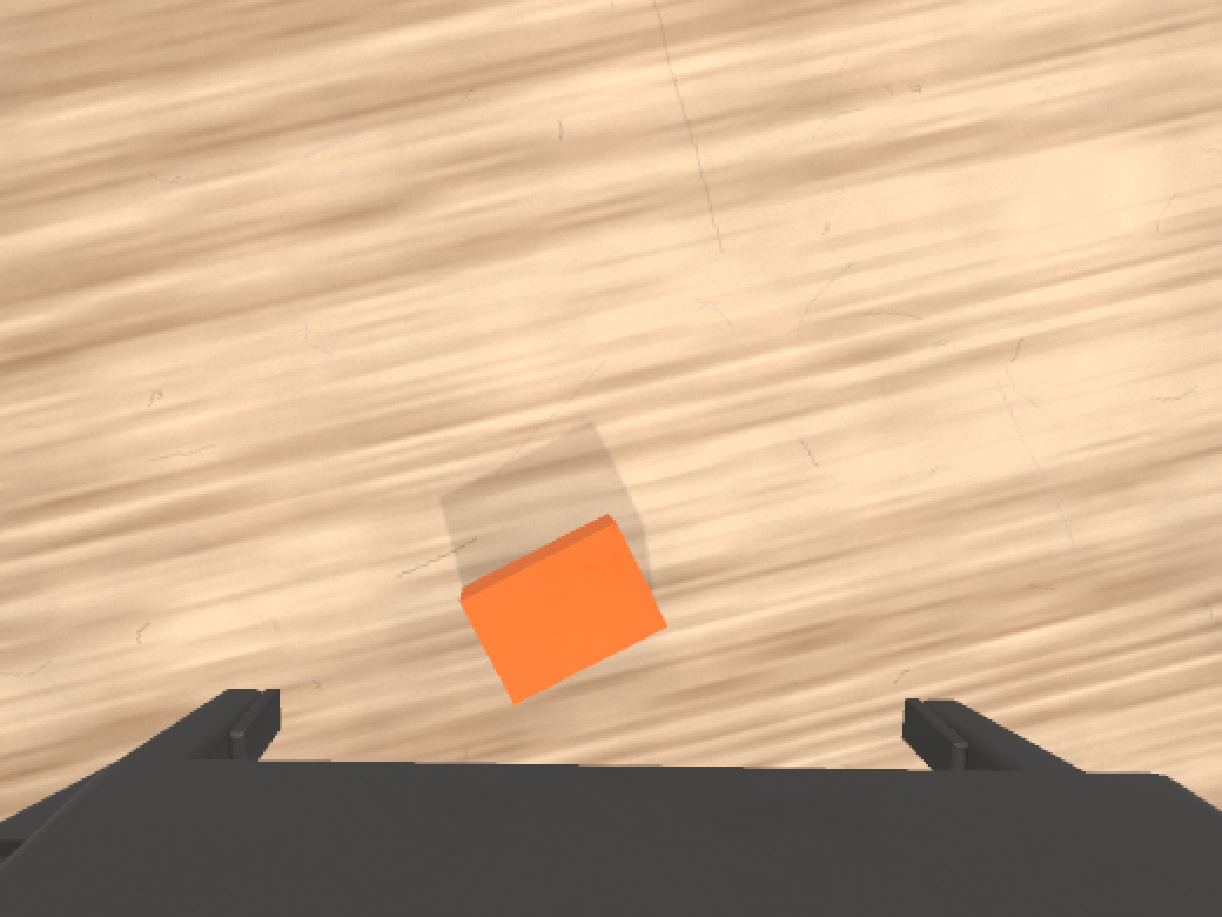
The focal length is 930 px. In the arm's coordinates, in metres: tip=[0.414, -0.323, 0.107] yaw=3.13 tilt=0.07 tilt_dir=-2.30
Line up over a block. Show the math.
Block: at (562, 607)
Spot straight below the gripper: (557, 597)
Offset right in the image ≈ 0.001 m
Offset up in the image ≈ -0.003 m
Image right, in the arm's axes = (cos(yaw), sin(yaw)) = (cos(3.13), sin(3.13)) = (-1.000, 0.012)
Image up, in the arm's axes = (-sin(yaw), cos(yaw)) = (-0.012, -1.000)
Move = offset right * image right + offset up * image up = 0.001 * (-1.000, 0.012) + (-0.003) * (-0.012, -1.000) = (-0.001, 0.003) m
Goal = tip + move = (0.414, -0.323) + (-0.001, 0.003) = (0.413, -0.320) m
Length of the move = sqrt((-0.001)^2 + 0.003^2) = 0.003 m
Lined up to begin with (within 0.02 m)? 0.003 < 0.02, so yes
